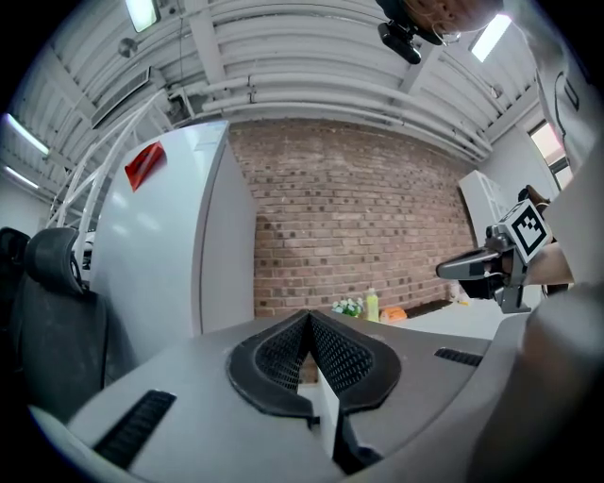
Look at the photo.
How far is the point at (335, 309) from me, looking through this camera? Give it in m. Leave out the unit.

0.70

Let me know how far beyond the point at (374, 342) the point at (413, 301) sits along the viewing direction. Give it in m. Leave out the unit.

0.77

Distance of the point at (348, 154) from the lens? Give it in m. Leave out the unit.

1.07

